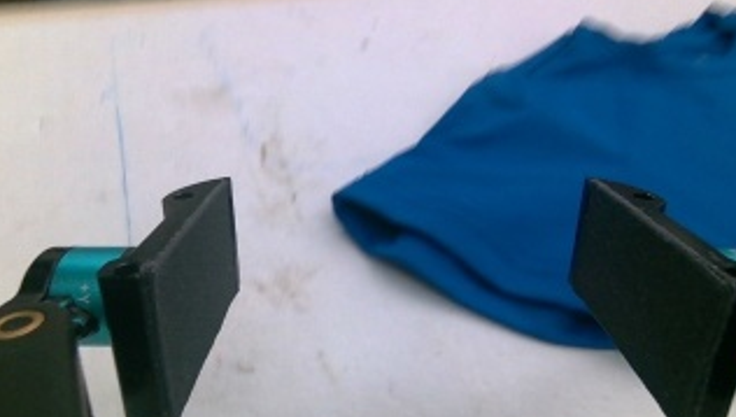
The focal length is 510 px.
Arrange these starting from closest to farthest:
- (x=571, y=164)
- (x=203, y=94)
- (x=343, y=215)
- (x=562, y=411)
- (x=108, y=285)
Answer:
1. (x=108, y=285)
2. (x=562, y=411)
3. (x=343, y=215)
4. (x=571, y=164)
5. (x=203, y=94)

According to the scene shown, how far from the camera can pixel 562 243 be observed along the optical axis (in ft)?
0.59

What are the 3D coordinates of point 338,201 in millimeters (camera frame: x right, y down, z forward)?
(-10, -3, 180)

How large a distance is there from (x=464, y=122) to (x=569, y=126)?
4.9 cm

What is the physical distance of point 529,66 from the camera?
28.8 cm

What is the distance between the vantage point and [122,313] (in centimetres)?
6.9

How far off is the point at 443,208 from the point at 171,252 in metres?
0.12

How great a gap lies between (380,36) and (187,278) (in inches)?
10.84

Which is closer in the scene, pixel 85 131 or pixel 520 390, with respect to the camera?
pixel 520 390

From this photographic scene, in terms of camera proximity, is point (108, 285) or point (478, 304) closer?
point (108, 285)

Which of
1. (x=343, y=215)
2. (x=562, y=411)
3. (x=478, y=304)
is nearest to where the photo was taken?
(x=562, y=411)

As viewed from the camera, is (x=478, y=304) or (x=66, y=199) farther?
(x=66, y=199)

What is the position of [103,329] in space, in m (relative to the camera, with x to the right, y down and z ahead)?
(-0.040, 0.018, 0.075)

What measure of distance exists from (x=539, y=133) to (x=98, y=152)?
19.2cm

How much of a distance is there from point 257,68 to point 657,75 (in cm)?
23.1

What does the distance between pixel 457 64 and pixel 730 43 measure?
194mm

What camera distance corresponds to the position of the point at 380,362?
14.4 cm

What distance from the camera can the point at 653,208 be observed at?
0.09 meters

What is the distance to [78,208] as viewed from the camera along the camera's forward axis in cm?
18.2

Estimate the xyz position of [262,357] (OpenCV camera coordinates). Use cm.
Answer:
(-3.0, 4.2, 14.2)

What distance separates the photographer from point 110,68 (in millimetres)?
266

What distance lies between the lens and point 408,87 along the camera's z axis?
272 mm

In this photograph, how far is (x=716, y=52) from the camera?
33.1 centimetres
